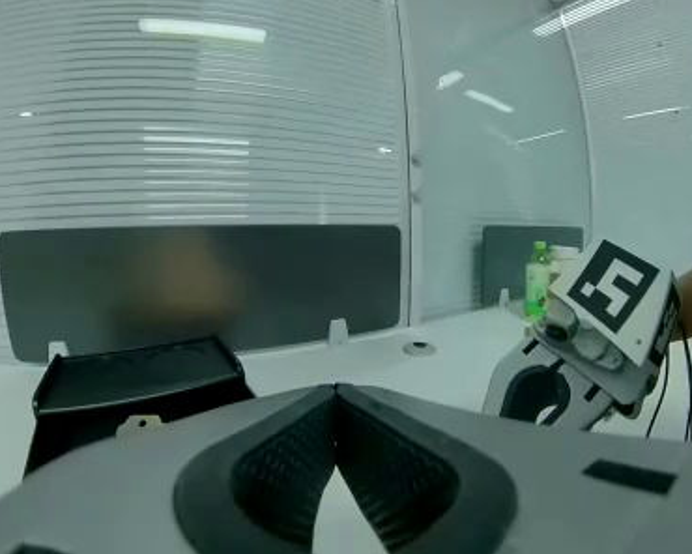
more distant of the spot at column 472, row 375 / the box near column 137, row 384	The spot at column 472, row 375
sensor-to-spot at column 468, row 427 distance	7.1 cm
the dark divider panel near column 201, row 285 depth estimate	46.0 cm
